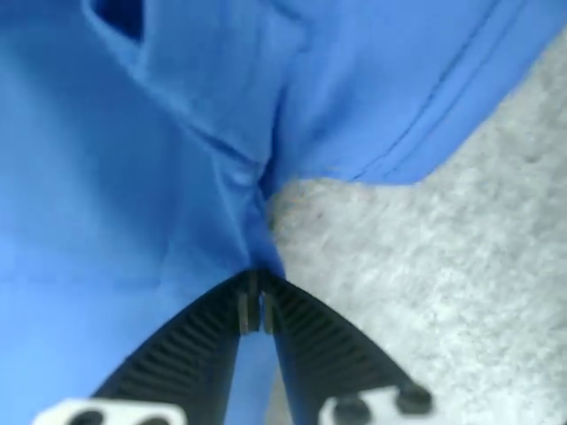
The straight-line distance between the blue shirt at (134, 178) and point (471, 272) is 113 mm.
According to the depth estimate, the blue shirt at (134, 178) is 112 mm from the camera.
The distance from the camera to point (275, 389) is 150 mm.
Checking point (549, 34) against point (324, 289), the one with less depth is point (549, 34).
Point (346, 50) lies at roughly 96 mm from the camera.
